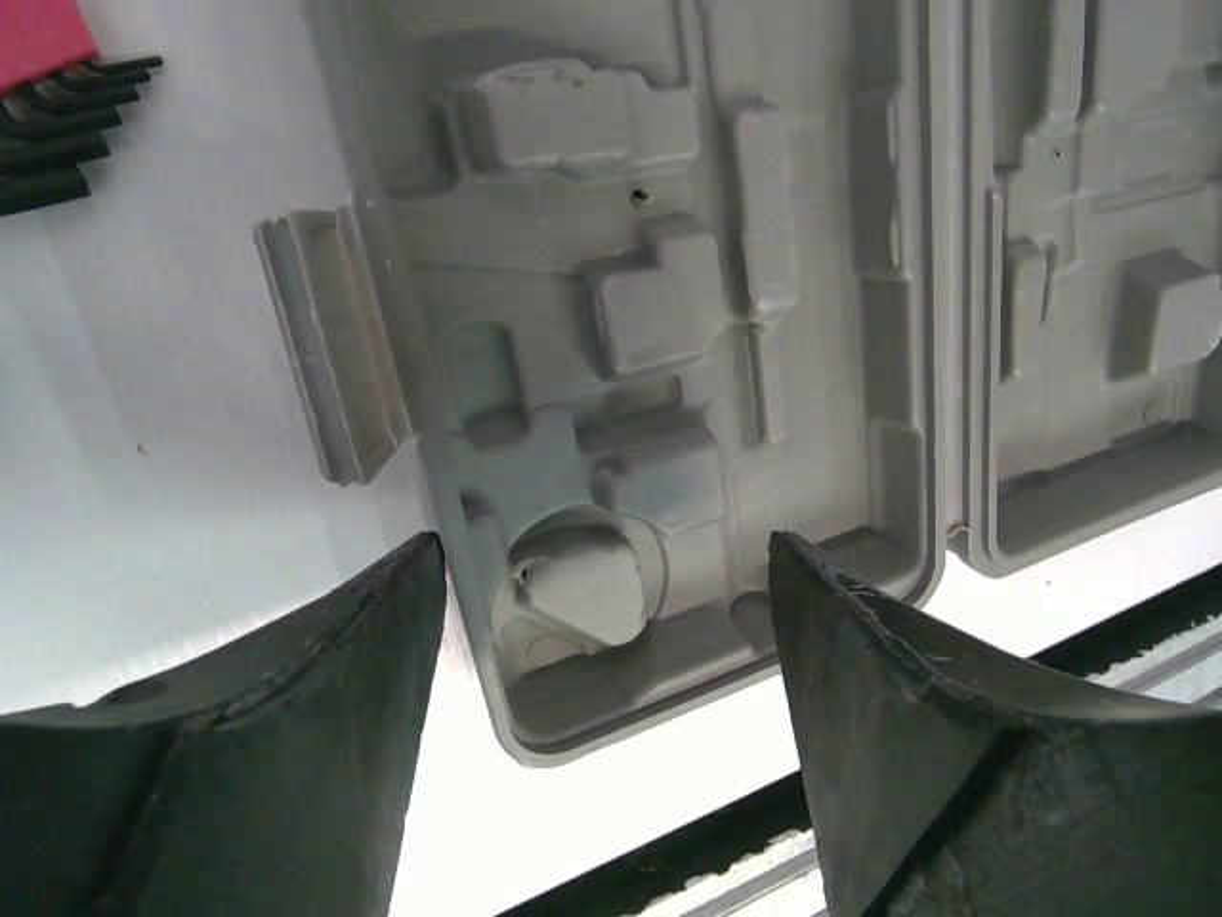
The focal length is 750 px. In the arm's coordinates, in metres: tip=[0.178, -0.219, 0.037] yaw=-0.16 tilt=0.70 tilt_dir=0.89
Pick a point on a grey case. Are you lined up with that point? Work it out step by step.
Grey case: at (673, 262)
Spot straight below the gripper: (575, 524)
Error right in the picture ≈ 0.020 m
Error up in the picture ≈ 0.056 m
Picture right, in the arm's axes = (cos(yaw), sin(yaw)) = (cos(-0.16), sin(-0.16)) = (0.987, -0.159)
Picture up, in the arm's axes = (-sin(yaw), cos(yaw)) = (0.159, 0.987)
Move = error right * picture right + error up * picture up = 0.020 * (0.987, -0.159) + 0.056 * (0.159, 0.987) = (0.029, 0.052) m
Goal = tip + move = (0.178, -0.219) + (0.029, 0.052) = (0.207, -0.167) m
Length of the move = sqrt(0.029^2 + 0.052^2) = 0.060 m
Lined up (within 0.02 m)? 0.060 >= 0.02, so no
